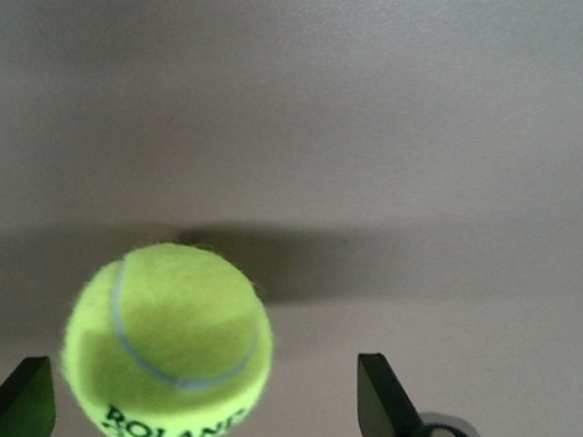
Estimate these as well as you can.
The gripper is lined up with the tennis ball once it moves 0.4in to the left and 0.5in up.
